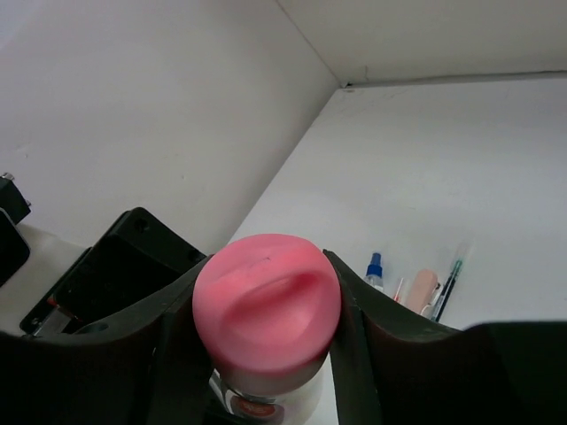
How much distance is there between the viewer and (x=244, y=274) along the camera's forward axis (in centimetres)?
9.9

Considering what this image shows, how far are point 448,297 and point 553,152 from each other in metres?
0.24

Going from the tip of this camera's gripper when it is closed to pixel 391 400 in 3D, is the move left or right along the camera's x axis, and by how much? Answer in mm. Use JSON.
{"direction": "right", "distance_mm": 24}

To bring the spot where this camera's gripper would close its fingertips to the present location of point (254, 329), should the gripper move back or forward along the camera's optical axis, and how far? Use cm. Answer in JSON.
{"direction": "back", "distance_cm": 5.3}

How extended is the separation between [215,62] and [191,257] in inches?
26.85

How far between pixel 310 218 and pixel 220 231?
0.875 ft

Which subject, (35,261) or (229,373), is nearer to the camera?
(229,373)

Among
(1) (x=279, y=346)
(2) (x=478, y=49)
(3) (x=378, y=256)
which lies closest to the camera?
(1) (x=279, y=346)

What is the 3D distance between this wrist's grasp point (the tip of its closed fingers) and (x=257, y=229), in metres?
0.65

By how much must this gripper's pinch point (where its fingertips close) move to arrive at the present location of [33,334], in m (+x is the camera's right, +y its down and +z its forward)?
(-0.108, 0.035, 0.007)

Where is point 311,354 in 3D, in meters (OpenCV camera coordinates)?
(0.007, 0.039, 0.096)

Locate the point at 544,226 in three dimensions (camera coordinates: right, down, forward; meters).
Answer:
(0.319, 0.014, 0.425)

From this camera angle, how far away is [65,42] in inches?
24.20

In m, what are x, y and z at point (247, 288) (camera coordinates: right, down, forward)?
(-0.010, 0.020, 0.097)

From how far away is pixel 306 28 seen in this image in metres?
0.83

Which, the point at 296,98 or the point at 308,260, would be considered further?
the point at 296,98

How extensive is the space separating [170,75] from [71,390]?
771mm

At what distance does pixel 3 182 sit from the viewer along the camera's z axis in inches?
5.88

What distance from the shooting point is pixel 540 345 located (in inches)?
1.26

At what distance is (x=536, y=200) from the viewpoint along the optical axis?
1.469 ft

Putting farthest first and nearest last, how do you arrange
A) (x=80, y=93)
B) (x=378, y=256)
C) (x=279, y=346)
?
1. (x=80, y=93)
2. (x=378, y=256)
3. (x=279, y=346)

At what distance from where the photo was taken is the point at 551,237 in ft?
1.36

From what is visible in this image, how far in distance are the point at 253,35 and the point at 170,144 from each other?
1.040 feet

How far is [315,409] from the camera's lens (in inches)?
18.97

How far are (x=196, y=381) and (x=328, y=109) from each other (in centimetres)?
85.4

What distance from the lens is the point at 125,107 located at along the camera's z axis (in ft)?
2.26
